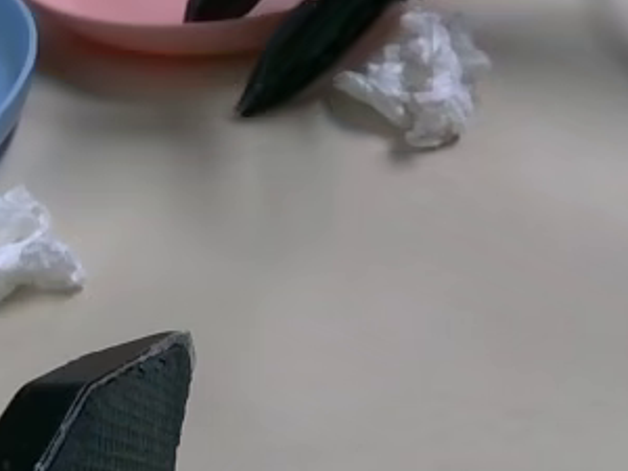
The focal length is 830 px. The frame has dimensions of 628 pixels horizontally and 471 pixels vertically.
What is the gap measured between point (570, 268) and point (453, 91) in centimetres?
9.3

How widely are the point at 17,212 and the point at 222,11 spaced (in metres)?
0.133

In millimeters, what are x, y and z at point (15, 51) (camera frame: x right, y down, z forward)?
(-118, -73, 346)

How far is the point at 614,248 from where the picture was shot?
252 millimetres

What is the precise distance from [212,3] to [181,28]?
0.026m

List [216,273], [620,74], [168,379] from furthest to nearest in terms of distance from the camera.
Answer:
[620,74]
[216,273]
[168,379]

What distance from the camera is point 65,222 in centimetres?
28.7

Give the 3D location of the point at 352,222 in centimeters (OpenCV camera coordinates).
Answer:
(1.3, -0.4, 27.3)

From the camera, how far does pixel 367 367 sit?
229mm

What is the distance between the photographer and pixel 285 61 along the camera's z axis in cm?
32.2

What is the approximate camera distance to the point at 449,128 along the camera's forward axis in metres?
0.301

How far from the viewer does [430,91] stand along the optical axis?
1.018 feet

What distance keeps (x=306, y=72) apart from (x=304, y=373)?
0.139m

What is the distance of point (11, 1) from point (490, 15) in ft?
0.657

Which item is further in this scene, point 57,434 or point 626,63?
point 626,63

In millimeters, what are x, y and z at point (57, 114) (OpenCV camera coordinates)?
(-99, -47, 335)

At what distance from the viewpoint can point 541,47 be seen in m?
0.337

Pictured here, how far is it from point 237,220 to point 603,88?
15.0 centimetres

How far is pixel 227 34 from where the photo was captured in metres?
0.341

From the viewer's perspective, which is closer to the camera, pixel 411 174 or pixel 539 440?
pixel 539 440

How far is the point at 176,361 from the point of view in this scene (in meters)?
0.098

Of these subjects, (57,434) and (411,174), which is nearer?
(57,434)

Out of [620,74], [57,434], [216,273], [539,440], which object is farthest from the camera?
[620,74]
